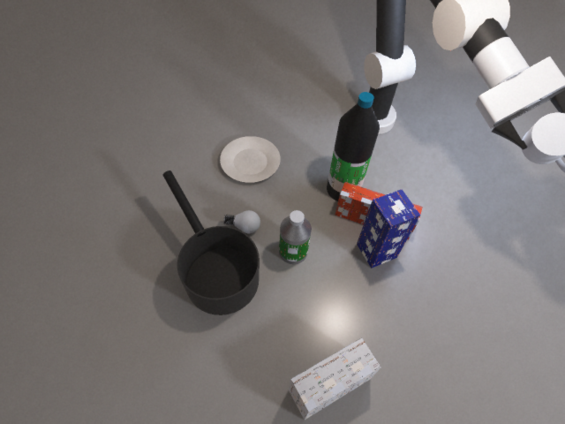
What's the depth to the point at (375, 246)? [meters] Round it. Answer: 0.94 metres.
Tell me the distance between the plate seen at (250, 159) and the bottle seen at (353, 146). [meters] Round it. Answer: 0.34 metres.
In this image, is the plate seen at (250, 159) over 1.5 metres away from the camera? Answer: No.
Where along the depth axis is the point at (302, 382), counting from the camera? [meters] Round it. Answer: 0.76 metres.
